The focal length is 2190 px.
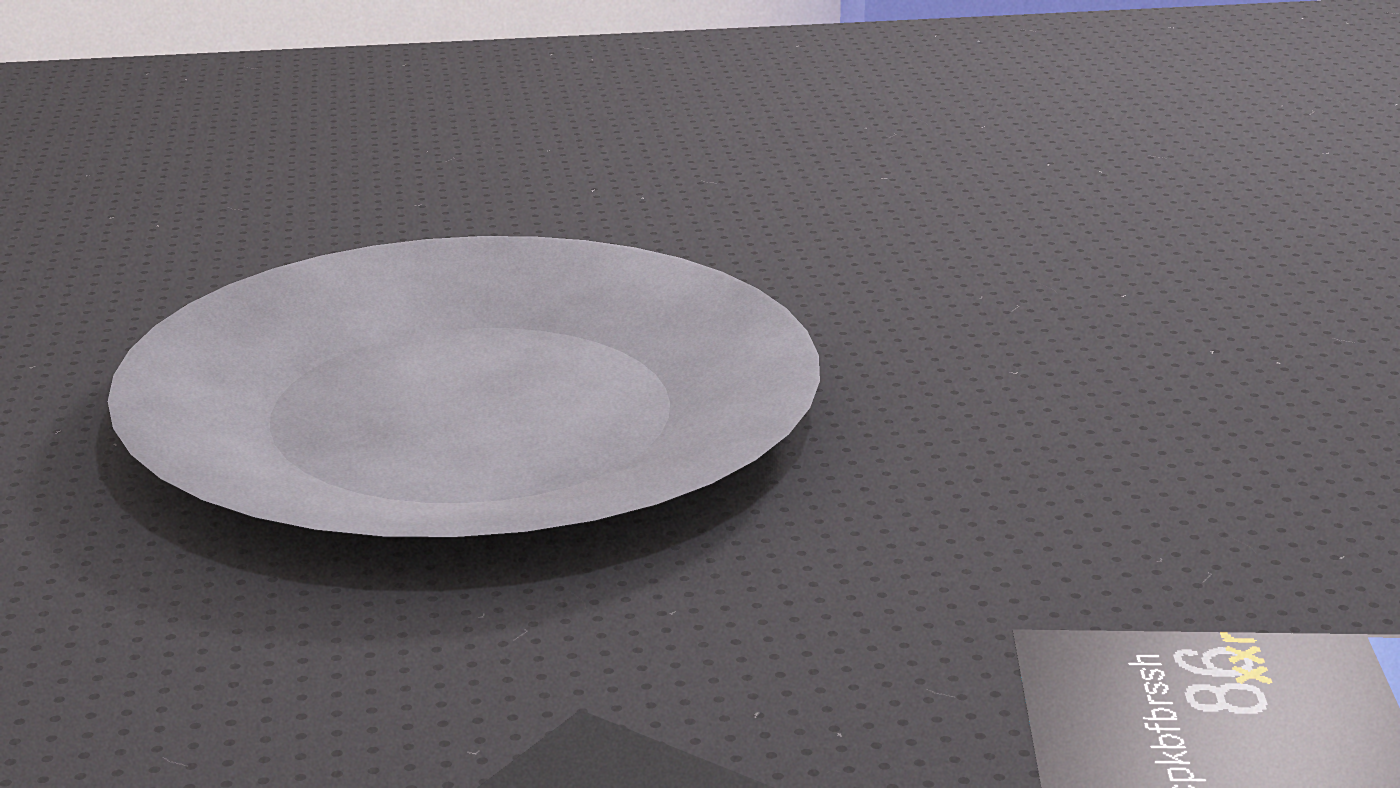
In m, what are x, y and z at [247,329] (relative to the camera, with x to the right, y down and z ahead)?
(-0.146, -0.021, 0.707)

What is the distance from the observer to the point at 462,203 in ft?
2.775

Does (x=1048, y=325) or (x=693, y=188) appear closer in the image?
(x=1048, y=325)

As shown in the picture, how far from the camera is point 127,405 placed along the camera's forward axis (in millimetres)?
645

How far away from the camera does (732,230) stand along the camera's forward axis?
2.687 feet

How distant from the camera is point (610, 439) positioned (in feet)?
2.147

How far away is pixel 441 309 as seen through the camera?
2.409ft

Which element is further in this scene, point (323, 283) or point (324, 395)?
point (323, 283)

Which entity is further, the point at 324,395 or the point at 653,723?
the point at 324,395

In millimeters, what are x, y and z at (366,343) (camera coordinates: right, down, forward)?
(-109, -17, 717)

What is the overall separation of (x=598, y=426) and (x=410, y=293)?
0.361 feet

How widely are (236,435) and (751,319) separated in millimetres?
167

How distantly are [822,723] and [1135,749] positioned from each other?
0.074 metres

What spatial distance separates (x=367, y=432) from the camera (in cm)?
65.9

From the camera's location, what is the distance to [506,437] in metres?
0.656

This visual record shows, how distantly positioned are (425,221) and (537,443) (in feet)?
0.661

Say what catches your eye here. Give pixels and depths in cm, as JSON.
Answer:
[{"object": "plate", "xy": [464, 386], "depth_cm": 68.8}]

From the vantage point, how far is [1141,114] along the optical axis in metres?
0.940
